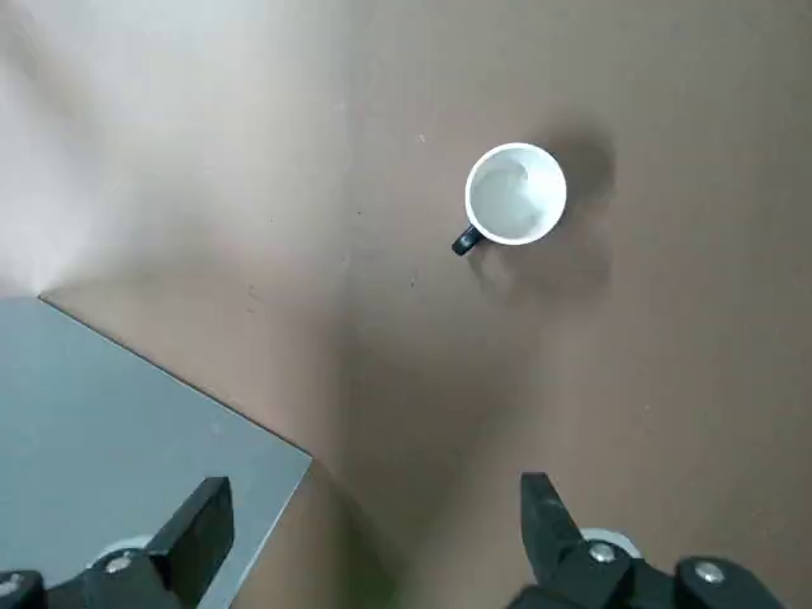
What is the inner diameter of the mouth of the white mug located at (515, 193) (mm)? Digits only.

88

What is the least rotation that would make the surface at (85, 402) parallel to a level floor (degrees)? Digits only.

90

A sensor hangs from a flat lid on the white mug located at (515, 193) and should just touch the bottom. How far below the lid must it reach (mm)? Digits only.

83

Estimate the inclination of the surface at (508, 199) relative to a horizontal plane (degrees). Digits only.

2

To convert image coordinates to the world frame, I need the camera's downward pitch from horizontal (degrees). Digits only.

82

